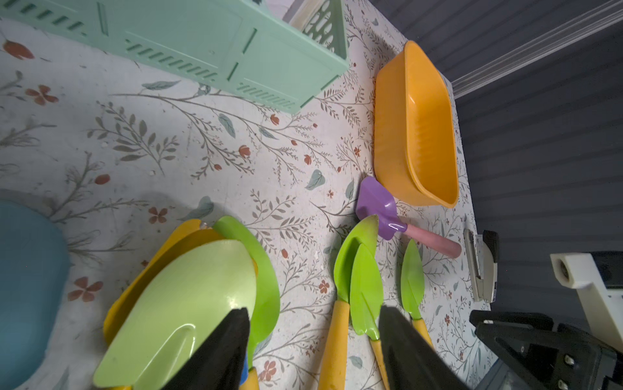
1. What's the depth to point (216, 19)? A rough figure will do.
I'd say 14 cm.
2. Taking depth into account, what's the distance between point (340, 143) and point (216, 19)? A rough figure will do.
It's about 19 cm.
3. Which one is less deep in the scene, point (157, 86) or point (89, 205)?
Point (89, 205) is closer.
